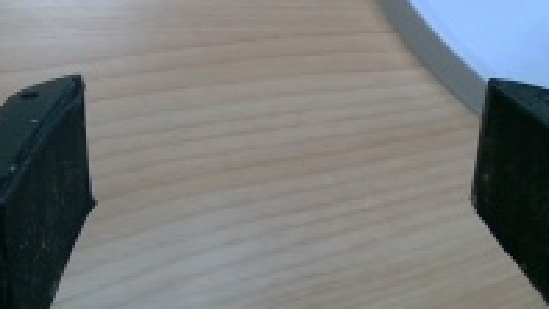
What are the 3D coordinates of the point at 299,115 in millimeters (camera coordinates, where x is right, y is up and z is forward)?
(7, 12, 188)

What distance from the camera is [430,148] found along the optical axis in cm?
20.1

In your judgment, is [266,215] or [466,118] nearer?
[266,215]

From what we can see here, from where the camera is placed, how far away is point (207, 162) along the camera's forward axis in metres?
0.164

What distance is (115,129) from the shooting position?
160 millimetres

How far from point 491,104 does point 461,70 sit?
121 millimetres

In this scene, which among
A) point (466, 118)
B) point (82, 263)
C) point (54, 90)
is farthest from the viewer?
point (466, 118)

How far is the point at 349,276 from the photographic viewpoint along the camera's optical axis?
15.9 cm

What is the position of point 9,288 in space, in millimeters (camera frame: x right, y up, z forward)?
(-31, -16, 70)

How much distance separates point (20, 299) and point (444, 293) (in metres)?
0.121

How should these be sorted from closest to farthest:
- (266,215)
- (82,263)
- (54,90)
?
(54,90) → (82,263) → (266,215)

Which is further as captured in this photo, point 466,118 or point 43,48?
point 466,118

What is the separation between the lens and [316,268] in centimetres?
15.6

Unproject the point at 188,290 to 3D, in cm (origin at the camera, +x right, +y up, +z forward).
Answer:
(-2.0, -3.1, 14.0)

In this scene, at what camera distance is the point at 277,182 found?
169mm

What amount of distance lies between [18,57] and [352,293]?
110 mm

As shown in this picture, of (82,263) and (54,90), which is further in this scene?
(82,263)

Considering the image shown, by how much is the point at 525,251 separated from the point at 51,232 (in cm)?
6.9

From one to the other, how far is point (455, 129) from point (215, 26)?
0.089 metres

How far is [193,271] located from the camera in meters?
0.143

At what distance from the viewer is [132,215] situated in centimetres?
14.6

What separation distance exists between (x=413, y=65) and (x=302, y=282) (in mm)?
107

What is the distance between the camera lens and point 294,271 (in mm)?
154
